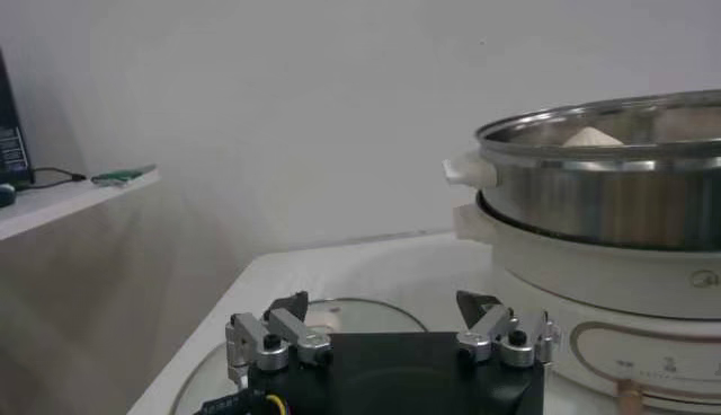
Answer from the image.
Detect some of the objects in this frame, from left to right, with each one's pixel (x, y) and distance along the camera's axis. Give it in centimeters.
- black monitor: [15, 166], 64.9 cm
- white electric cooker: [647, 318], 26.4 cm

